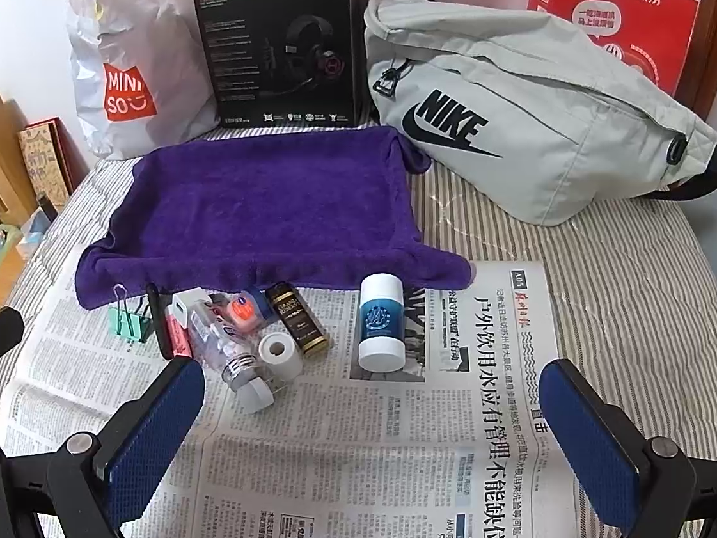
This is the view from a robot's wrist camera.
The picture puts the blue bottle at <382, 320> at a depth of thirty centimetres.
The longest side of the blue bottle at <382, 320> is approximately eight centimetres.
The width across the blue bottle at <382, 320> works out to four centimetres.
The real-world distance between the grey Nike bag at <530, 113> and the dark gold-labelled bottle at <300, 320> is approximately twenty-nine centimetres.
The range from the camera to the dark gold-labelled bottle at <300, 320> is thirty-three centimetres.
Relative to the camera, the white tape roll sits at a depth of thirty centimetres.
